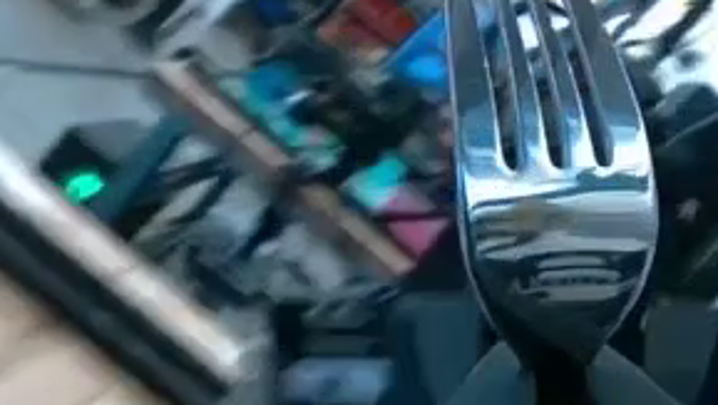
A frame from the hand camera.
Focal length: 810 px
From where the camera stands, is the spot at pixel column 137, row 383 or the spot at pixel column 229, row 80 closer? Format: JSON
Answer:
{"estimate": "spot at pixel column 137, row 383"}
Is the camera closer to the spot at pixel column 629, row 396 than to the spot at pixel column 239, row 93? Format: JSON
Answer:
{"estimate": true}
Give the depth of the spot at pixel column 339, row 115 relative to the camera. Use m. Format: JSON
Answer:
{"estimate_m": 1.754}
quick q: the spot at pixel column 580, row 204 under 0.06 m from the cam? Format: JSON
Answer:
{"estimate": false}
Checking: how far is the spot at pixel column 8, row 224 from my camera right now (m)? Format: JSON
Answer:
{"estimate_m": 0.689}
Straight-line distance, the spot at pixel column 8, row 224 to the spot at pixel column 339, row 115 (m)? Format: JSON
Answer:
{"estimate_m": 1.110}
